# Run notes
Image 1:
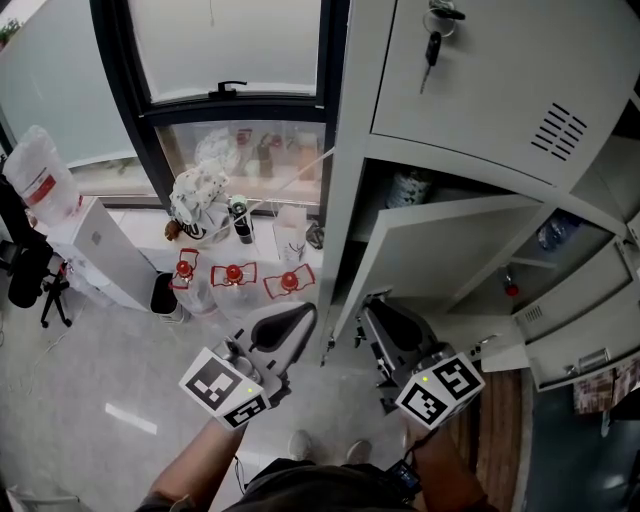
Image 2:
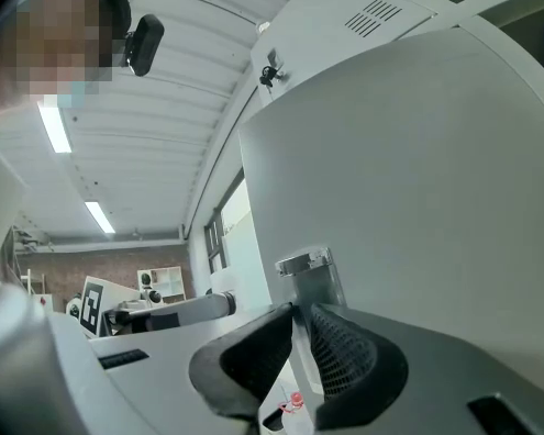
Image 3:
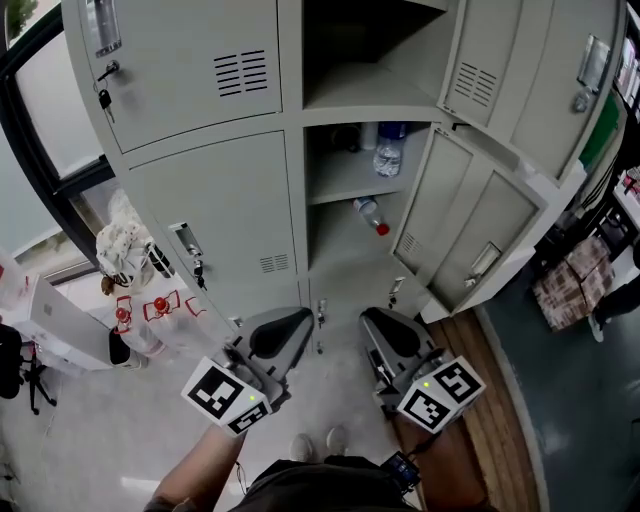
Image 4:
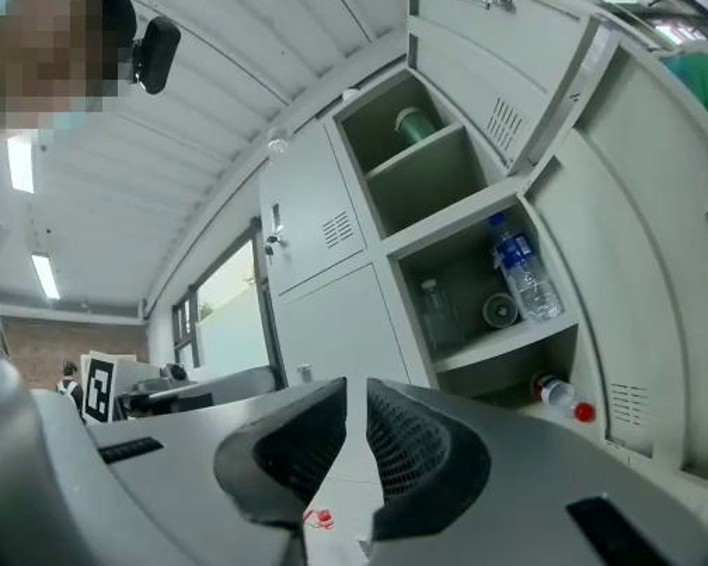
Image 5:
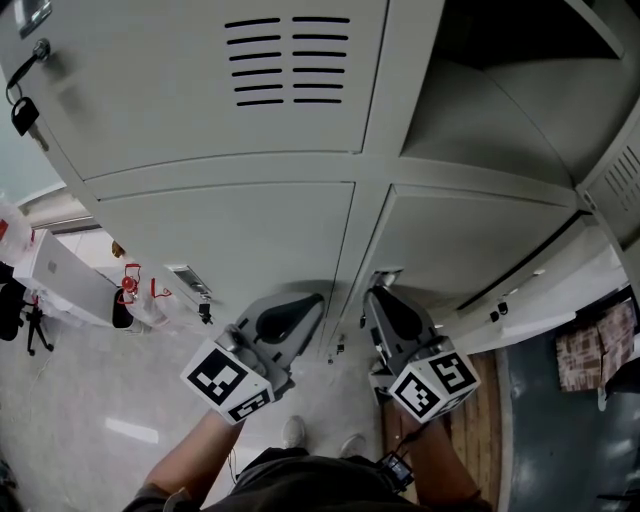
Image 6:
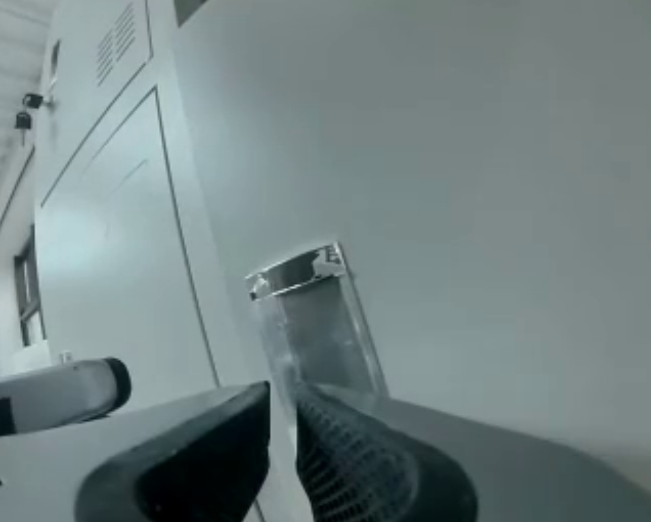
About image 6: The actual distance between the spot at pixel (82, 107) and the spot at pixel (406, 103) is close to 1.0 ft.
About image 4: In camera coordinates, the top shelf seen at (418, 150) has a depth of 1.4 ft.
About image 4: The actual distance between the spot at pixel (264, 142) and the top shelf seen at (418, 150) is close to 4.6 ft.
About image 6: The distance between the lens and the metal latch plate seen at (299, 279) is 0.4 ft.
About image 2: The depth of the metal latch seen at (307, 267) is 0.3 ft.
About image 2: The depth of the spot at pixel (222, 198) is 9.3 ft.
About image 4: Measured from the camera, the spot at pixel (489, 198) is 0.9 ft away.
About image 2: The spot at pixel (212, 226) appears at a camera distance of 11.4 ft.
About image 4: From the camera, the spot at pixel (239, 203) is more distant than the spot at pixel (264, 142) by 1.2 ft.
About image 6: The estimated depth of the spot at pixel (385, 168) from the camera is 0.4 ft.
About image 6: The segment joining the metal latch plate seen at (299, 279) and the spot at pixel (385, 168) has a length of 0.2 ft.
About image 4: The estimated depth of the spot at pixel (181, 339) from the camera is 8.9 ft.
